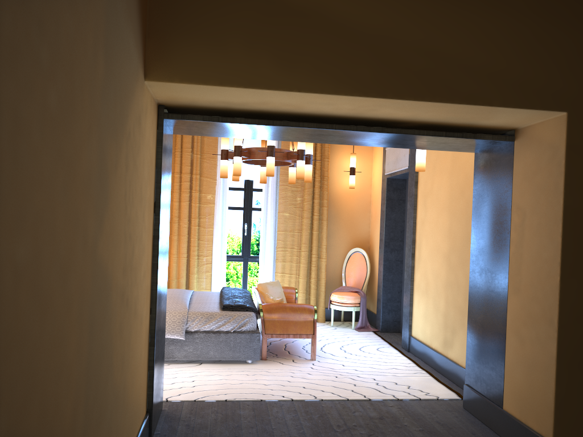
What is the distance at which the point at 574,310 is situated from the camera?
307 centimetres

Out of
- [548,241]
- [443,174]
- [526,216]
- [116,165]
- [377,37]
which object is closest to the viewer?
[116,165]

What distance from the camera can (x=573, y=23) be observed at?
120 inches

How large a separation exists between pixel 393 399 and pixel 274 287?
8.65 feet

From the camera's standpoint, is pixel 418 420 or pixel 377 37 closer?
pixel 377 37

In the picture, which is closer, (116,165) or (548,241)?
(116,165)

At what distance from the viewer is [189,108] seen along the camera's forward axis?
3.34 m

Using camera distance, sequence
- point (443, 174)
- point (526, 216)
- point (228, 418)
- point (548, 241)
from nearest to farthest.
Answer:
point (548, 241), point (526, 216), point (228, 418), point (443, 174)

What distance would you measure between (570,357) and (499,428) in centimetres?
87

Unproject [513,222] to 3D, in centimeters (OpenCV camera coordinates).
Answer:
(157, -4, 357)

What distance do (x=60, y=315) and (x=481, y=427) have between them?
336cm

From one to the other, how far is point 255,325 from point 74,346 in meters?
3.67

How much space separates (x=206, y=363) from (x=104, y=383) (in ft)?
10.4

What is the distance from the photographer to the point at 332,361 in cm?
539

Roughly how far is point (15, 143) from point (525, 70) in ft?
9.39

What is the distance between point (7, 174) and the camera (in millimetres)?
1070

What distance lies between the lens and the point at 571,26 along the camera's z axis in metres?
3.04

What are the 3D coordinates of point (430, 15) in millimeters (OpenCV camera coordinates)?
(804, -1238, 2926)

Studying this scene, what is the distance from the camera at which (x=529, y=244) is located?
3372 mm

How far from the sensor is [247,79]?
2.80m

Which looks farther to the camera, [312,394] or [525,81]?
[312,394]

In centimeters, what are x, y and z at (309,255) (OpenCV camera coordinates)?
(27, 40, 759)

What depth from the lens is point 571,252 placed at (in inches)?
121
